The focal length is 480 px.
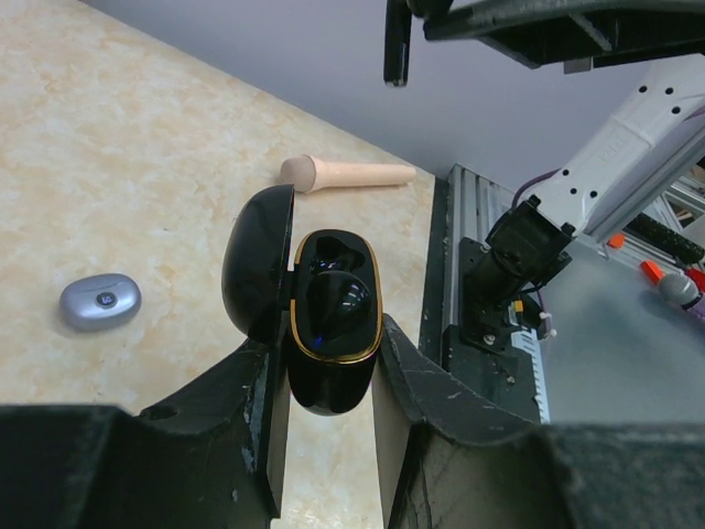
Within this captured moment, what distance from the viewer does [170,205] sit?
52.2 centimetres

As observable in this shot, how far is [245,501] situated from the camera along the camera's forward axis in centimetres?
6.6

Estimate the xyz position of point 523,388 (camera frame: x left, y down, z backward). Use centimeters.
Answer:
(-19.5, 14.2, -55.3)

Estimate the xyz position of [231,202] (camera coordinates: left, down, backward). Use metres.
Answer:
(0.146, -0.075, -0.568)

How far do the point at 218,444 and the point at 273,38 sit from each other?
0.839 m

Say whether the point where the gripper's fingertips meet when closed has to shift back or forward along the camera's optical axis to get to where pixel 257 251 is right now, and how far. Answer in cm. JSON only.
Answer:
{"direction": "back", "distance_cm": 4.1}

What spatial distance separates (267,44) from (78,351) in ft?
2.004

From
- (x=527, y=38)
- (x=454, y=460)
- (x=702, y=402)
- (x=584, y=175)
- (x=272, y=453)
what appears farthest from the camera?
(x=702, y=402)

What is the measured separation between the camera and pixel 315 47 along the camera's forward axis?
78.2 cm

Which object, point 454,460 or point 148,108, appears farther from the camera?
point 148,108

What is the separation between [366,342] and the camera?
112mm

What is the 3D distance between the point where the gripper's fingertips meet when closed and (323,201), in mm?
506

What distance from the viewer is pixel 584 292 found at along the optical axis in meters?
0.757

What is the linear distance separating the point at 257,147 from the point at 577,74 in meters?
0.505

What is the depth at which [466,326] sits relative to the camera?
579mm

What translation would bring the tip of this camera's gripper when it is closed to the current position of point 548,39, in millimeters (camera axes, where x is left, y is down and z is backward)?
(-72, -93, -10)

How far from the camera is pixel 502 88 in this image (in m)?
0.777

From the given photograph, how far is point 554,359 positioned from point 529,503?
0.637 metres

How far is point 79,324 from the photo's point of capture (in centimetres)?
37.5

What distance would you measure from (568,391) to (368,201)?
35.7cm

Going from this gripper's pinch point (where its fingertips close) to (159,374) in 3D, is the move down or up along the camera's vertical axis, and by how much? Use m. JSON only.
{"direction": "down", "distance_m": 0.073}

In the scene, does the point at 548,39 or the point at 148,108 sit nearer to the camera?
the point at 548,39

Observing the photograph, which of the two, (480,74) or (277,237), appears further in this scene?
(480,74)

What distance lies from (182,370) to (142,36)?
0.593 metres

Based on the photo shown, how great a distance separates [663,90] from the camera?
46.7cm

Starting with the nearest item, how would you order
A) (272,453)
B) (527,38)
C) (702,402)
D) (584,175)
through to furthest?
(272,453)
(527,38)
(584,175)
(702,402)

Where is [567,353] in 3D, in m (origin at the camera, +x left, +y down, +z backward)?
(-0.281, 0.116, -0.636)
